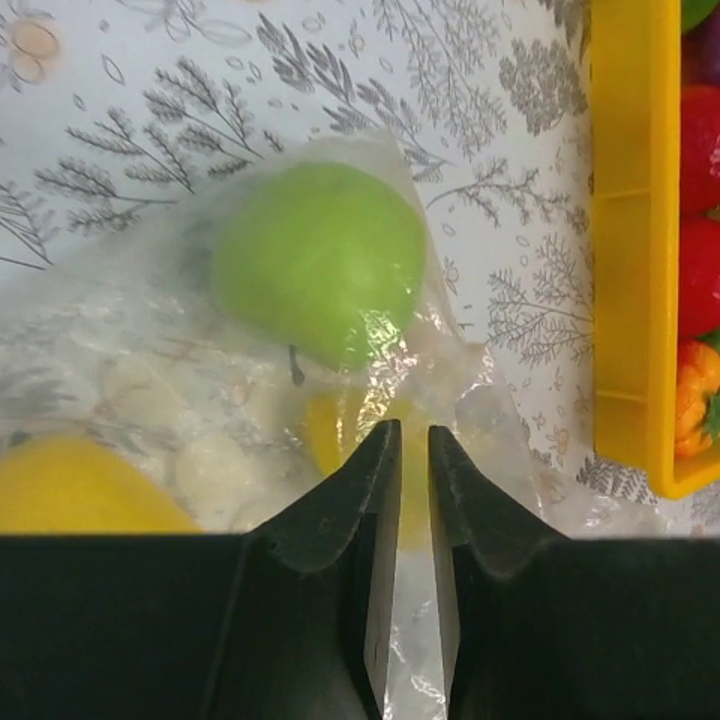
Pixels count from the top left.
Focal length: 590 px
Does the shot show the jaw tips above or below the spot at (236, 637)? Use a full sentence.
The jaw tips appear above the spot at (236, 637) in the shot.

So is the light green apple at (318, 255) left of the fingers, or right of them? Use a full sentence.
To grasp the light green apple at (318, 255), the jaws have to slide left.

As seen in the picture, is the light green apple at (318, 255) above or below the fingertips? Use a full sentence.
In the picture, the light green apple at (318, 255) is above the fingertips.

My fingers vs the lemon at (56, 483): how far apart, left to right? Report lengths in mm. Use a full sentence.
The arm's lateral step to align the jaws with the lemon at (56, 483) is 110 mm left.

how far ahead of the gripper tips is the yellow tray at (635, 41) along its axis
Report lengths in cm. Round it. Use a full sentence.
Along the tool axis, the yellow tray at (635, 41) sits beyond the tool tip by 27 cm.

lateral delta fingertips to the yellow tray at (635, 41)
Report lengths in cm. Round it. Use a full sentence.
Measured sideways from the fingers, the position of the yellow tray at (635, 41) is 12 cm right.

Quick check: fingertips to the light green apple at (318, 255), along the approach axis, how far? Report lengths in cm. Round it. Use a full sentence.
Along where the gripper points, the separation between its tips and the light green apple at (318, 255) is 7 cm.

